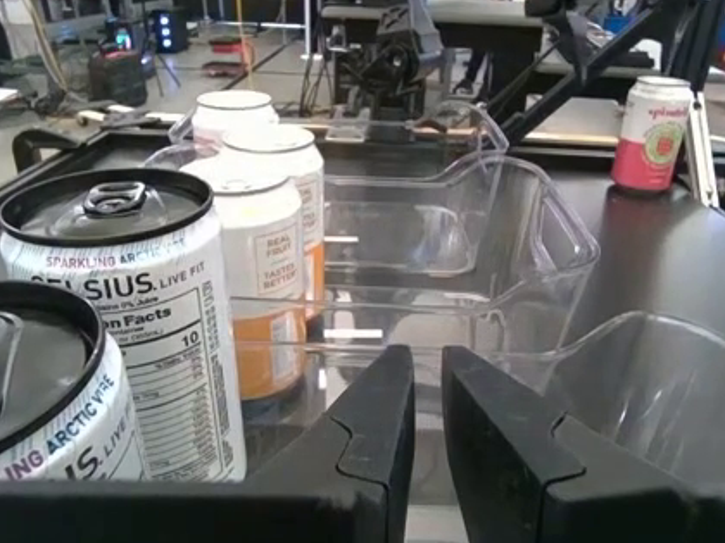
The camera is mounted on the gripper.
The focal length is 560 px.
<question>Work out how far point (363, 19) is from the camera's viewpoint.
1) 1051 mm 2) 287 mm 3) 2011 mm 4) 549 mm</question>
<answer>1</answer>
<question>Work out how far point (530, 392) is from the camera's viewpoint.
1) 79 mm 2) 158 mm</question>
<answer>1</answer>
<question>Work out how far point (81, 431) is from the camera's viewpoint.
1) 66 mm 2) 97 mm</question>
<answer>2</answer>
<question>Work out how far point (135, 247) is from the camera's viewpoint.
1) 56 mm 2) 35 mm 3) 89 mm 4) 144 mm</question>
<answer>4</answer>
